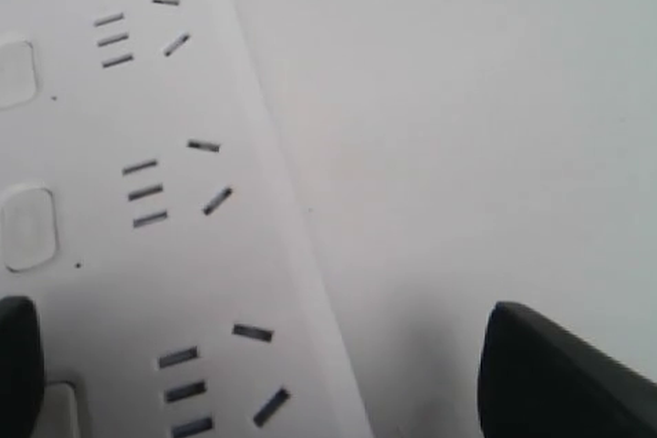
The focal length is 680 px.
What horizontal-and-vertical displacement aligns the gripper with the power strip (cm)? Use a full sentence.
Aiming the tool tip at the power strip without moving forward requires 2.6 centimeters left and 2.6 centimeters up.
The power strip — how far ahead of the fingertips along the approach axis (cm)? Use a full sentence.
Counting only the direction the gripper points, the power strip is ahead of the jaw tips by 2.7 centimeters.
